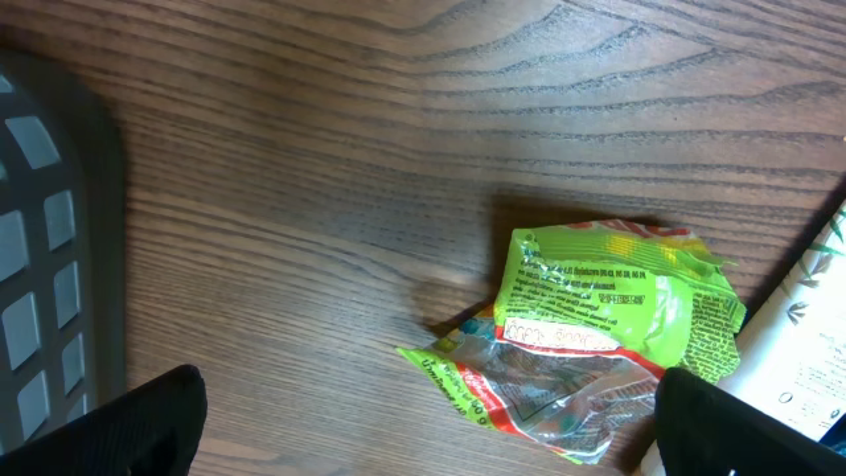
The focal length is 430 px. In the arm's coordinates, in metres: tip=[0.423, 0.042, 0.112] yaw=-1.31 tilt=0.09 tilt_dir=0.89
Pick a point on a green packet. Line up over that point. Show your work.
Green packet: at (615, 290)
Where the gripper would land: (435, 215)
Error right in the image: about 0.068 m
Error up in the image: about -0.009 m
Image right, in the arm's axes = (cos(yaw), sin(yaw)) = (cos(-1.31), sin(-1.31)) = (0.258, -0.966)
Image up, in the arm's axes = (-sin(yaw), cos(yaw)) = (0.966, 0.258)
Move = error right * image right + error up * image up = 0.068 * (0.258, -0.966) + (-0.009) * (0.966, 0.258) = (0.009, -0.068) m
Goal = tip + move = (0.423, 0.042) + (0.009, -0.068) = (0.432, -0.026) m
Length of the move = sqrt(0.009^2 + (-0.068)^2) = 0.069 m
Lined up to begin with (within 0.02 m)? 0.069 >= 0.02, so no
